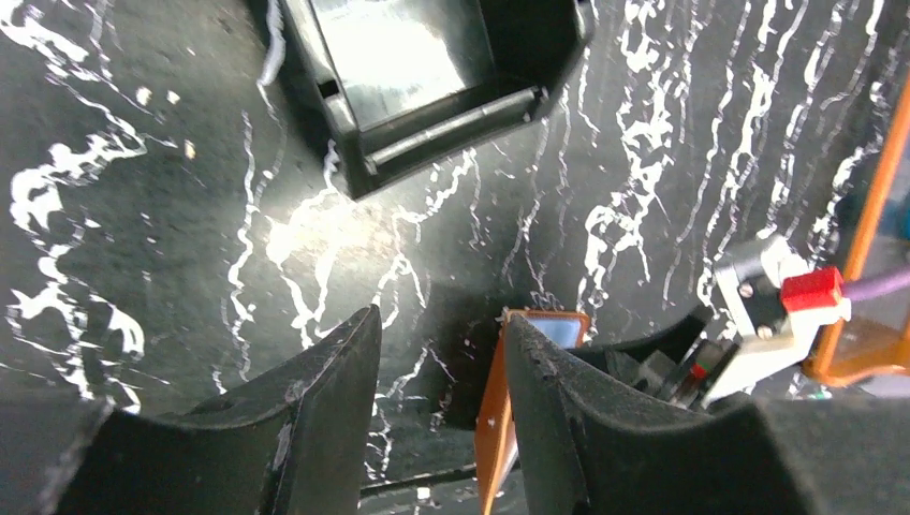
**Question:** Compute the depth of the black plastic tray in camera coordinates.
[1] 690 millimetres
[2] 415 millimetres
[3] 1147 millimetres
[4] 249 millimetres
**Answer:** [4] 249 millimetres

